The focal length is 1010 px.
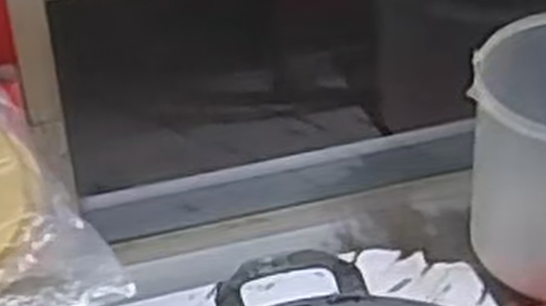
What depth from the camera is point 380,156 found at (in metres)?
1.088

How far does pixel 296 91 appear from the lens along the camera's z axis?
3.982 ft

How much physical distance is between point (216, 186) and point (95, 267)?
45.8 cm

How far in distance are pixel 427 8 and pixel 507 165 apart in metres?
0.206

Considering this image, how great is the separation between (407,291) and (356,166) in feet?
0.570

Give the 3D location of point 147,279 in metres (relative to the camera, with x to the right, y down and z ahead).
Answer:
(-0.118, 0.119, 0.942)

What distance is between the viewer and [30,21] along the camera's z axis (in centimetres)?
78.8

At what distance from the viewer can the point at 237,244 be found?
0.978 meters

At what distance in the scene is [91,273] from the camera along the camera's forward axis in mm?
586

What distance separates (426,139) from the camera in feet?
3.615

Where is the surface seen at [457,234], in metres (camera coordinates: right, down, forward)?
(0.174, 0.078, 0.988)

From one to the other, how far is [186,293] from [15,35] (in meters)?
0.297

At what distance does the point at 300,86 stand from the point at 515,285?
0.384 meters

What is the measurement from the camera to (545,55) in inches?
37.41

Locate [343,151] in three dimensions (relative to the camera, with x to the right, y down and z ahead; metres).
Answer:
(0.073, -0.001, 1.095)

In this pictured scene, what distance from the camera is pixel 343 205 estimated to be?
103.2 cm

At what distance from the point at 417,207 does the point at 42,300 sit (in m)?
0.528

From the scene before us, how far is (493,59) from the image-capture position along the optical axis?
96.8 centimetres
